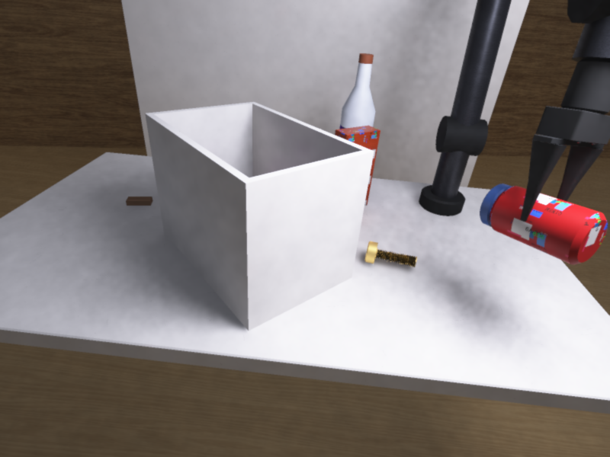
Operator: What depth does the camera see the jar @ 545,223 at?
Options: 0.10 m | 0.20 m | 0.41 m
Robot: 0.41 m
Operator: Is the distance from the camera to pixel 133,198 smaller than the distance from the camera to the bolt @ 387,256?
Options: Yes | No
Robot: No
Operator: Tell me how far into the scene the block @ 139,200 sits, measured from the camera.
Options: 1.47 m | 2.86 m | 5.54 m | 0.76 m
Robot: 0.76 m
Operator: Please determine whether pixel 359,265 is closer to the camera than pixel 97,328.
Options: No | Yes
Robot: No
